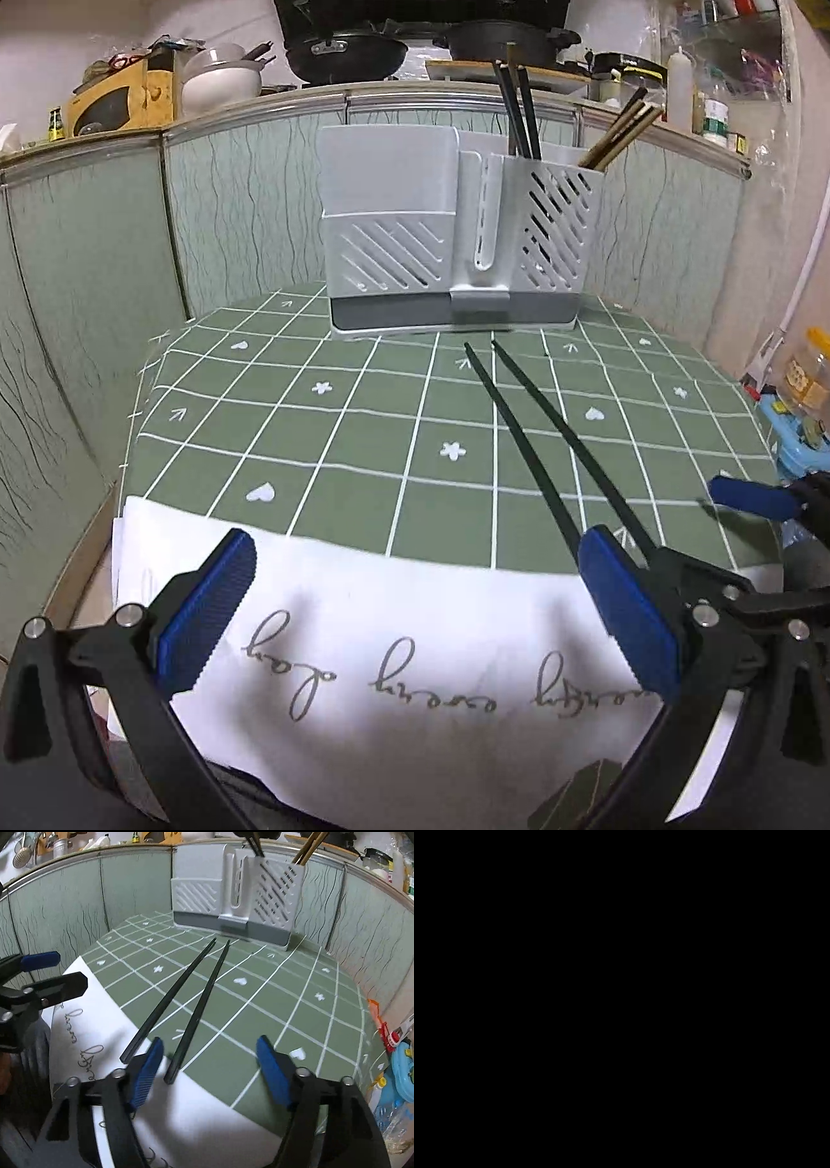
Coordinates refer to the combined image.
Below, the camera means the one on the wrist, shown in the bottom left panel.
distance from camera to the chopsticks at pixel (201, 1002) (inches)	7.0
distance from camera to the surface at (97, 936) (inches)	26.1
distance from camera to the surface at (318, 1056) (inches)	5.1
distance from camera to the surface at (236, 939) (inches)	11.9
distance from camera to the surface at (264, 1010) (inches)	6.8
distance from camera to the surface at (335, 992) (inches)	7.9
